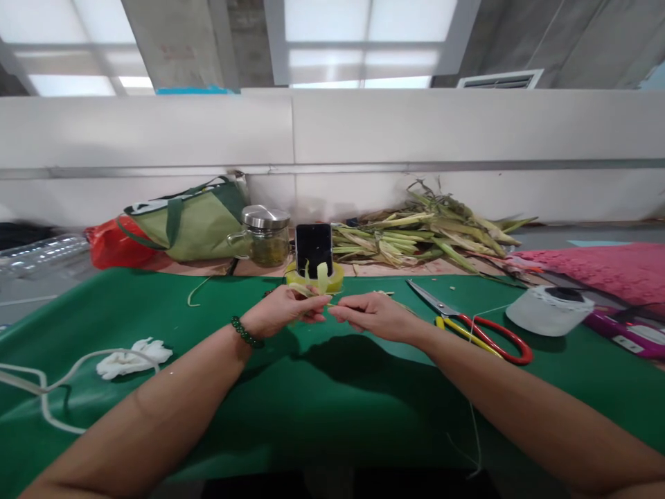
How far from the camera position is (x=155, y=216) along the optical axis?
1.317 ft

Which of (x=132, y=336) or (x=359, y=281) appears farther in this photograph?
(x=359, y=281)

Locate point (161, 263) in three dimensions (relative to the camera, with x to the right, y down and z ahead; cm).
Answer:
(-47.0, 5.0, 53.2)

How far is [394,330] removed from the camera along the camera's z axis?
0.258 meters

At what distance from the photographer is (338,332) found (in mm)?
350

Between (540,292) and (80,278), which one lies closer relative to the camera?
(540,292)

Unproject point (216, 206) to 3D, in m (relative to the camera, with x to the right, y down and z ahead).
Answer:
(-0.264, -0.131, 0.459)

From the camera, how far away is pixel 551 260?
59.9cm

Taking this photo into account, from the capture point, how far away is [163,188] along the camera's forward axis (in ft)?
1.825

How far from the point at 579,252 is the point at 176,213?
0.913 metres

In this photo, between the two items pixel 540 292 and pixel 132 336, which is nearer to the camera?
pixel 132 336

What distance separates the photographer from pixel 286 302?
27.1cm

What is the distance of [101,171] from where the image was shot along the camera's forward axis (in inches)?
20.30

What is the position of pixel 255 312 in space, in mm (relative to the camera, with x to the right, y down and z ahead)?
(-93, 101, 248)

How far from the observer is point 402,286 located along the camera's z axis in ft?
1.604

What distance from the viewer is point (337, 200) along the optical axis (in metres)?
0.745

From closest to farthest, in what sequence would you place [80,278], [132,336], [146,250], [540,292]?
1. [132,336]
2. [540,292]
3. [80,278]
4. [146,250]

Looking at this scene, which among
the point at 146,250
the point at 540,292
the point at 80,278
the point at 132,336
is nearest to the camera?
the point at 132,336

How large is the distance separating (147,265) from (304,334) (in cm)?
50.5

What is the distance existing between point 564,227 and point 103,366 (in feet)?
4.709

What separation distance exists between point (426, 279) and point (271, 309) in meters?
0.391

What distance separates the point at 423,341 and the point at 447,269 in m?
0.383

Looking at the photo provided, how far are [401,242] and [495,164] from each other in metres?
0.421
